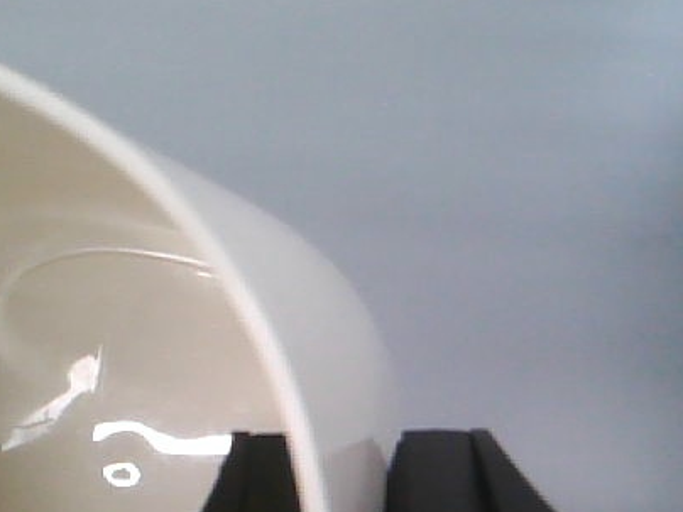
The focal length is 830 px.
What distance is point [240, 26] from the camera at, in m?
1.014 metres.
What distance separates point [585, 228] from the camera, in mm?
1305 millimetres.
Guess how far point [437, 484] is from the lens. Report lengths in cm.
9.9 centimetres.
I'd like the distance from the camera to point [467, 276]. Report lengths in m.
1.277 metres.
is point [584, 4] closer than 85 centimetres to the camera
No.
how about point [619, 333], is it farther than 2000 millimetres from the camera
No.
